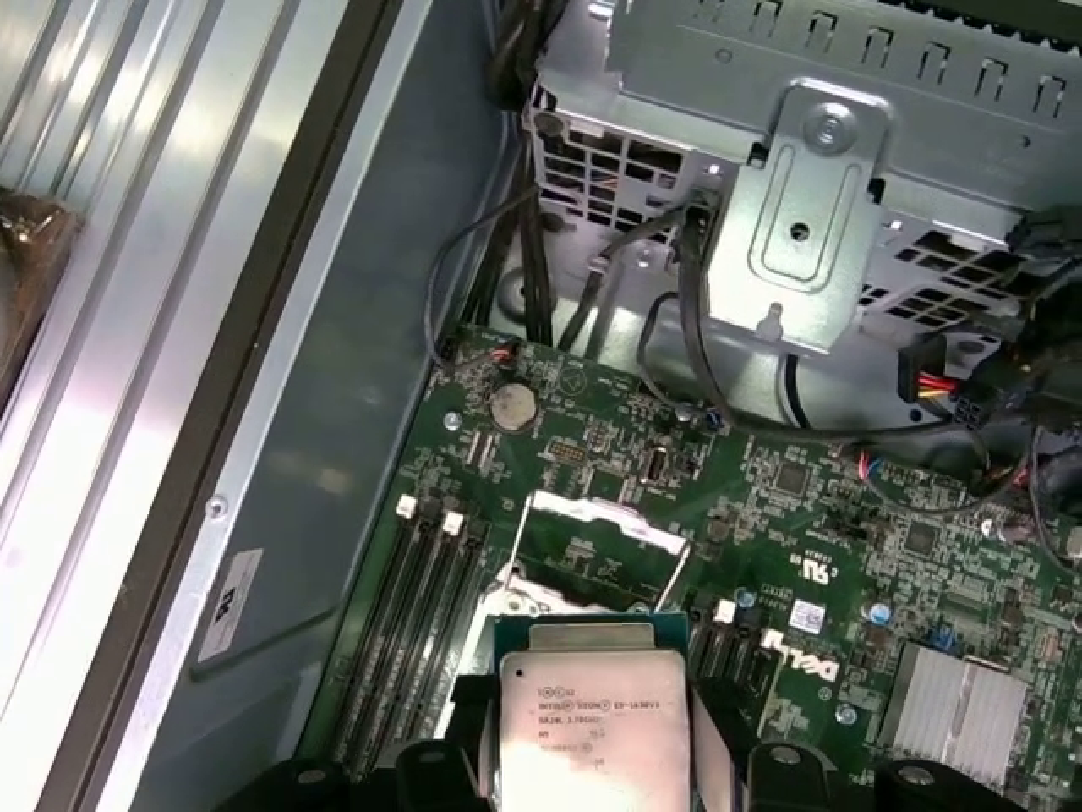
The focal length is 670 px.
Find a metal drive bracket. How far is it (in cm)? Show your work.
Position in the image: (802, 219)
Edge pixels: (766, 338), (838, 97)
Size in pixels = sqrt((838 - 766)**2 + (338 - 97)**2) = 252 px
Physical size ~ 8.5 cm
Depth = focal length * physical size / size in pixels = 670 * 8.5 / 252 = 22.6 cm
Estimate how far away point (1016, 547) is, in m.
0.277
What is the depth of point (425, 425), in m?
0.295
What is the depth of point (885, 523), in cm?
28.0
